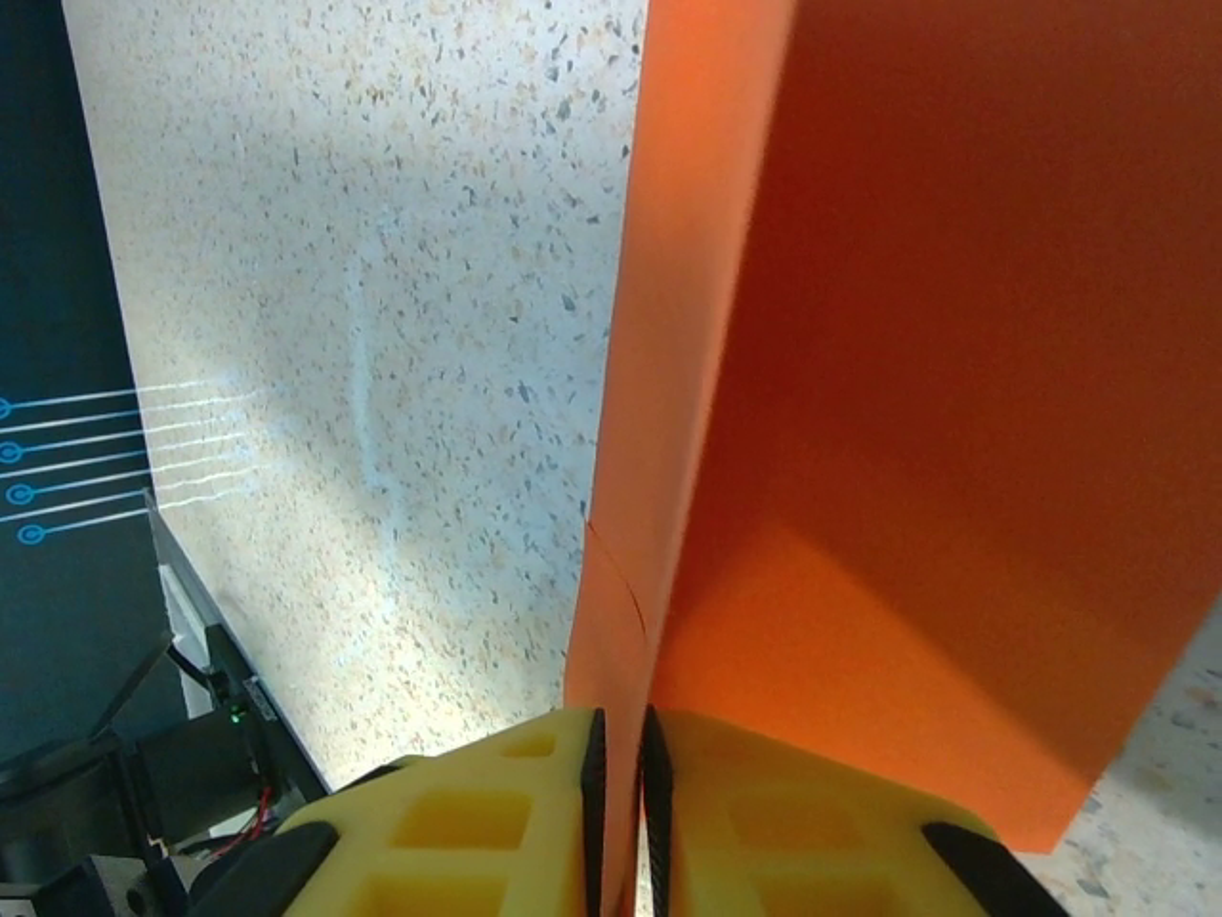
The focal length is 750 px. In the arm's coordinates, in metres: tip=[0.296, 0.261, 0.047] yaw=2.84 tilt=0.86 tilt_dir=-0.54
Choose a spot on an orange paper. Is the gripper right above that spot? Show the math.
Orange paper: at (879, 383)
Spot straight below the gripper: (747, 674)
Gap right in the picture ≈ 0.014 m
Gap up in the picture ≈ 0.044 m
Picture right, in the arm's axes = (cos(yaw), sin(yaw)) = (cos(2.84), sin(2.84)) = (-0.955, 0.297)
Picture up, in the arm's axes = (-sin(yaw), cos(yaw)) = (-0.297, -0.955)
Move = gap right × picture right + gap up × picture up = 0.014 × (-0.955, 0.297) + 0.044 × (-0.297, -0.955) = (-0.026, -0.038) m
Goal = tip + move = (0.296, 0.261) + (-0.026, -0.038) = (0.270, 0.223) m
Distance to move = √((-0.026)² + (-0.038)²) = 0.046 m
Lined up (within 0.02 m)? 0.046 ≥ 0.02, so no
